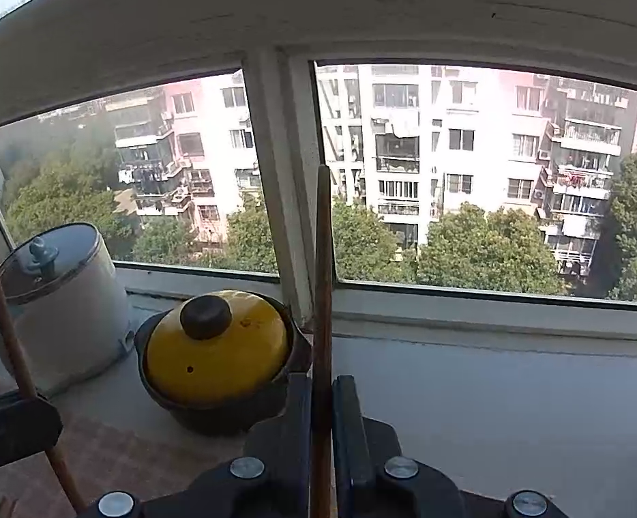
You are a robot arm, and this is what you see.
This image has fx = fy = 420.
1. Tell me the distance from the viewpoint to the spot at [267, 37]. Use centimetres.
33.3
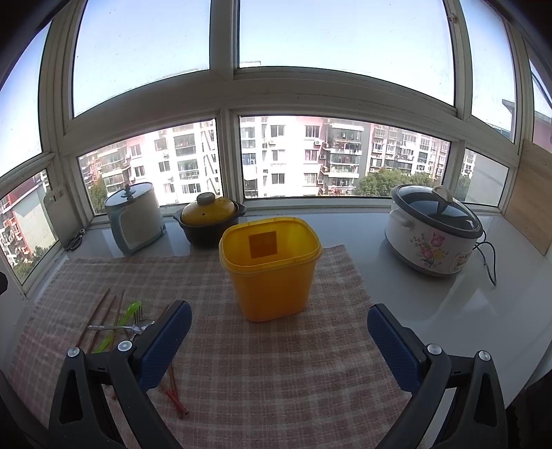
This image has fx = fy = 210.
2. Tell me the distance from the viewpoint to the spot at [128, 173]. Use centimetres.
60.9
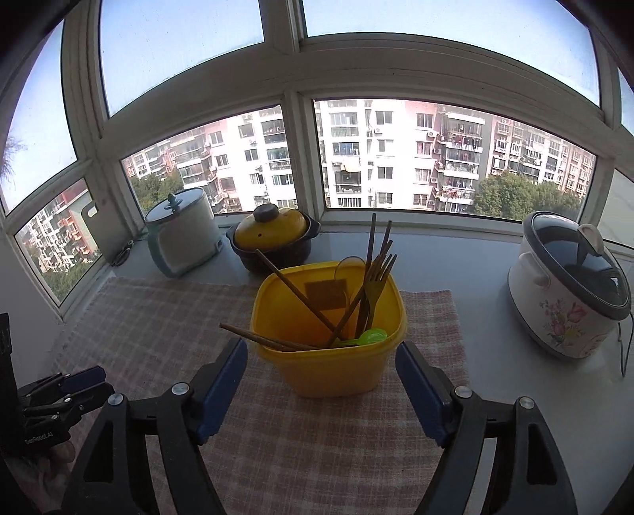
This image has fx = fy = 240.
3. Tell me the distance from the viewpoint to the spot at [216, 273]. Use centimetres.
51.6
